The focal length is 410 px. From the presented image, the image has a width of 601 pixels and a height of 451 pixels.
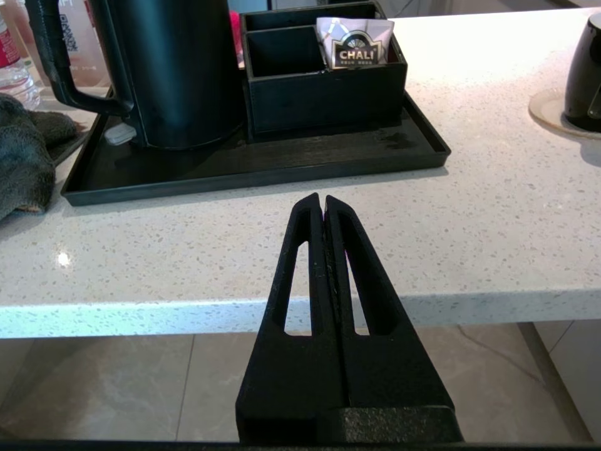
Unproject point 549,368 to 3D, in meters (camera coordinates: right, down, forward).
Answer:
(0.656, 0.376, 1.082)

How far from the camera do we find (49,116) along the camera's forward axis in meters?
0.42

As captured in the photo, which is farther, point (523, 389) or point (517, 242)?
point (523, 389)

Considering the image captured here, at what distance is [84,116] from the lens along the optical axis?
18.84 inches

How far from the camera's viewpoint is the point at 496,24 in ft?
2.19

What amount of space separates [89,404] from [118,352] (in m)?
0.15

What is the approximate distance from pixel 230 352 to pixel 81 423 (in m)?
0.41

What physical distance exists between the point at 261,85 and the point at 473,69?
1.026ft

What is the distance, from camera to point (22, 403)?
3.440 feet

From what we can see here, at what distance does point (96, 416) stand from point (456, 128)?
1086 millimetres

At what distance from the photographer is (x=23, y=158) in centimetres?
38.5

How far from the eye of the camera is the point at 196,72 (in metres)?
0.38

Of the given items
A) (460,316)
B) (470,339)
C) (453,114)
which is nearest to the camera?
(460,316)

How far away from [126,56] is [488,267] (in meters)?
0.35

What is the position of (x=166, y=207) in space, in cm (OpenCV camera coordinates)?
(-12.2, -1.6, 36.2)

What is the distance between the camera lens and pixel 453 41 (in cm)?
62.0

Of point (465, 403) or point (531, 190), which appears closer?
point (531, 190)

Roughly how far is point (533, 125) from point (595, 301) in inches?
8.79

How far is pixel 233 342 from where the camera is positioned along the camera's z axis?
3.792ft

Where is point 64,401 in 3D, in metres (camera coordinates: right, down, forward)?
(-0.631, 0.471, 1.048)

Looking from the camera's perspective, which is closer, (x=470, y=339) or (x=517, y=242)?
(x=517, y=242)

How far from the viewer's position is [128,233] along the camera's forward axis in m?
0.34

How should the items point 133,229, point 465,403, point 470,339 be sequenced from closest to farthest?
point 133,229
point 465,403
point 470,339
